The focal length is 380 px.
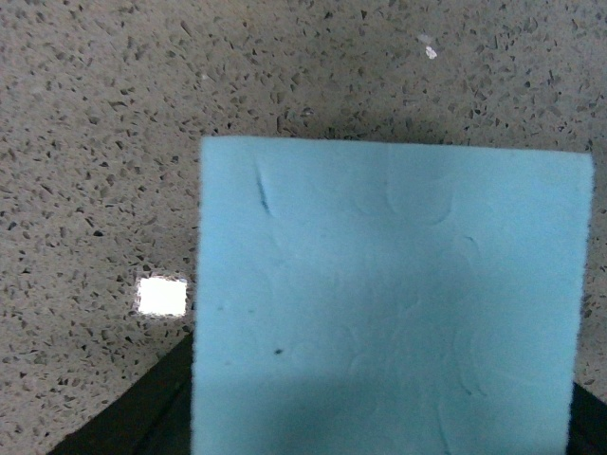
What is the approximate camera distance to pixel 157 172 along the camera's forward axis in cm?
10.8

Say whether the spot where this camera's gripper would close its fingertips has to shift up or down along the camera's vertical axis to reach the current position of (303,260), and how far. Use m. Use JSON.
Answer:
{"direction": "up", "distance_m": 0.019}

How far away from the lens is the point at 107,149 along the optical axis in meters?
0.107

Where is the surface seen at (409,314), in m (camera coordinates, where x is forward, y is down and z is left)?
(0.055, 0.012, -0.015)

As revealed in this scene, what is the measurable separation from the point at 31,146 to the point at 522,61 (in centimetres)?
14.2

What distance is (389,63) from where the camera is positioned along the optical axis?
106mm

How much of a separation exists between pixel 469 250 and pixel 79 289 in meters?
0.107

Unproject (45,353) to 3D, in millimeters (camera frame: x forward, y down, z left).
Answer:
(112, 36, 77)

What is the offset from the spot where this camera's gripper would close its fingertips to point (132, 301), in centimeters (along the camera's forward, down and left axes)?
(1.0, -0.2, 5.8)

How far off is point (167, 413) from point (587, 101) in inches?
5.24

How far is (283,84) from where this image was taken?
106 mm

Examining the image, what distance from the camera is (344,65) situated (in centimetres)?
10.6

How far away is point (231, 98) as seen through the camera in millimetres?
106

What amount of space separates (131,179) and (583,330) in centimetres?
14.1

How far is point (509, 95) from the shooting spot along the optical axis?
0.352ft

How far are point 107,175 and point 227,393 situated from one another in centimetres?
8.0

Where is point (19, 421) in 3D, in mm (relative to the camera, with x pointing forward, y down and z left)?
(114, 57, 86)

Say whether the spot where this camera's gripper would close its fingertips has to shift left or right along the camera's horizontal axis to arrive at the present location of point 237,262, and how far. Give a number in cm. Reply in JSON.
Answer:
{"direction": "left", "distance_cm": 1.7}

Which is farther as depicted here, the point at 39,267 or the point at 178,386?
the point at 39,267

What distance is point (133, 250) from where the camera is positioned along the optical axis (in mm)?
109

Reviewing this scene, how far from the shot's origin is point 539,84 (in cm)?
10.7

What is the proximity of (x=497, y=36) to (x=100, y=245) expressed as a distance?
129mm

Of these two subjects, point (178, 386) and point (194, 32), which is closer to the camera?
point (178, 386)

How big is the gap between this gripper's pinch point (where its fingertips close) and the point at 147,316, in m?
0.055

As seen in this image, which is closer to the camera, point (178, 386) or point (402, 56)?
point (178, 386)
